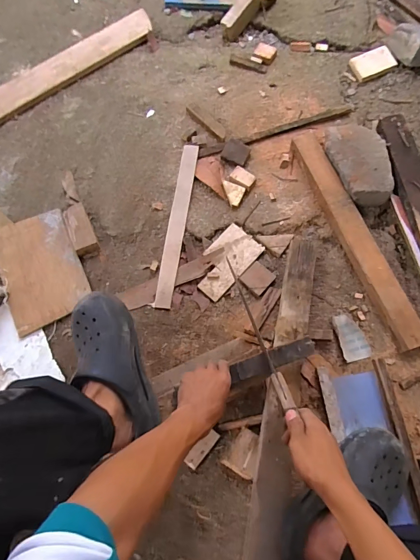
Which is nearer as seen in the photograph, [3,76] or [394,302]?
[394,302]

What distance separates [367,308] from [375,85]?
666 mm

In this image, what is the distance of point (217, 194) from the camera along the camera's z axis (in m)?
0.888

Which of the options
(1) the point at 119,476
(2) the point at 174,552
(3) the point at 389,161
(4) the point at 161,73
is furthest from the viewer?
(4) the point at 161,73

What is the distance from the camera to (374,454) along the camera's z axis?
59.3 centimetres

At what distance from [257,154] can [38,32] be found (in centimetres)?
83.2

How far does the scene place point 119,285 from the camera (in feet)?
2.687

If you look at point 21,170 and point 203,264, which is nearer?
point 203,264

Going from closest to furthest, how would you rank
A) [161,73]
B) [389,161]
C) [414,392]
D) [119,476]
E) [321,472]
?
[119,476] < [321,472] < [414,392] < [389,161] < [161,73]

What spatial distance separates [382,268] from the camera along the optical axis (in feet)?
2.525

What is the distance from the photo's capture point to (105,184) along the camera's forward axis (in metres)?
0.903

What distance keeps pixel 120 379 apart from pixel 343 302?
508 mm

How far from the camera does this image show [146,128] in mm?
974

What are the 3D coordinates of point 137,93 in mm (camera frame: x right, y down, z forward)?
(-207, -531, 1019)

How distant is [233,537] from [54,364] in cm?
48.2

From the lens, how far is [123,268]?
0.836m

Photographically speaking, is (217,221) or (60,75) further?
(60,75)

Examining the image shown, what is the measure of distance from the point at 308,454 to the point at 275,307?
37.7 centimetres

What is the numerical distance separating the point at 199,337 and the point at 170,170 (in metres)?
0.438

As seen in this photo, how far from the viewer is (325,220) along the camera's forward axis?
867mm

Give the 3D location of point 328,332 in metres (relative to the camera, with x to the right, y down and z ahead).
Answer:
(0.247, 0.108, 0.742)

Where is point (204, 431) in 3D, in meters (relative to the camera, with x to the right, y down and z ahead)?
(-0.008, 0.213, 0.503)

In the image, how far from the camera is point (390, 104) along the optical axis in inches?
39.05
